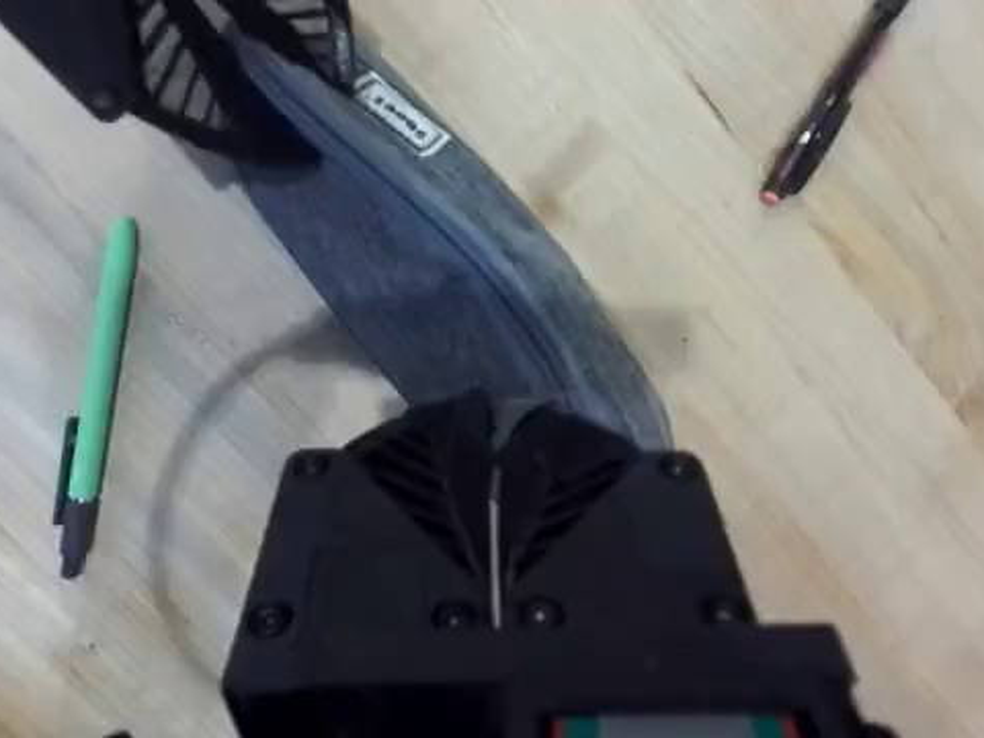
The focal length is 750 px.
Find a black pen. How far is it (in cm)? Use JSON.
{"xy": [833, 101], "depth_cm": 32.4}
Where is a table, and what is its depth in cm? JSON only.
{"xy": [890, 411], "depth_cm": 34.5}
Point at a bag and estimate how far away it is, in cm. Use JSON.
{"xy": [437, 288], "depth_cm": 23.9}
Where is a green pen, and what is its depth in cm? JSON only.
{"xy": [99, 390], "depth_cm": 29.5}
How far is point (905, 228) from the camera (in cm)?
34.0
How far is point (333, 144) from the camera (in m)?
0.221
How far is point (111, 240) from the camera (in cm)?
29.4
